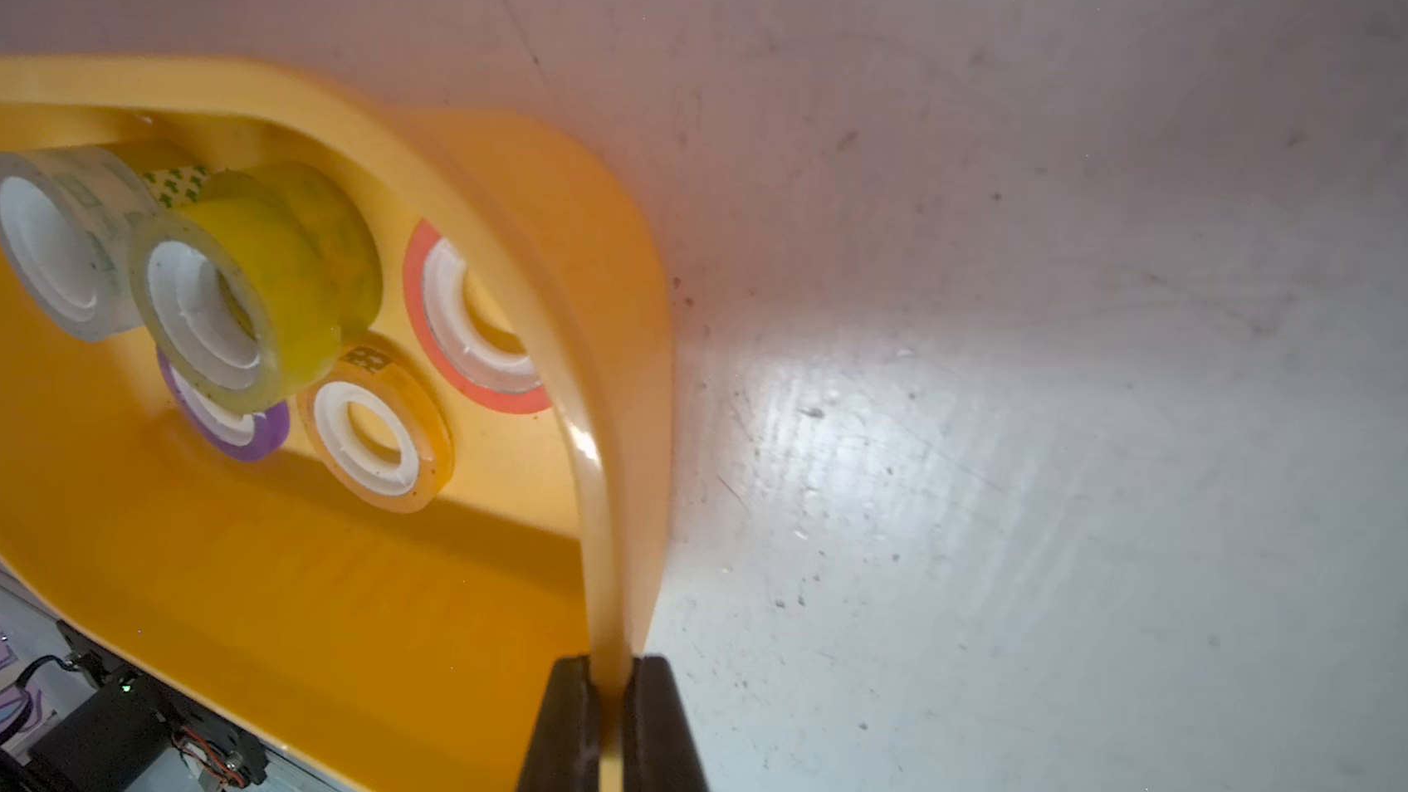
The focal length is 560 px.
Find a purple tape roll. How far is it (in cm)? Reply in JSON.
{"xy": [247, 437], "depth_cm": 21.5}
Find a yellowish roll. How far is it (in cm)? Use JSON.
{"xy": [369, 388], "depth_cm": 16.9}
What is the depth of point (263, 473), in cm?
22.8
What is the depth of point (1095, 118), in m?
0.09
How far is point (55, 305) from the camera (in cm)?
16.5
